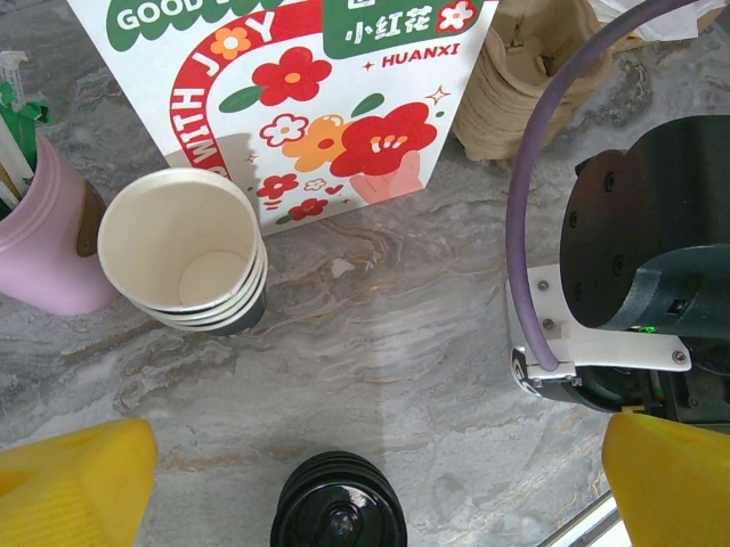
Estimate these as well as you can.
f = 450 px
The bag at (286,103) has a depth from the camera of 275 mm.
The pink holder at (40,239) has a depth from the camera of 280 mm.
As far as I can tell, the spot at pixel (355,405) is 389 mm from the camera.
As far as I can tell, the spot at pixel (416,189) is 453 mm from the camera.
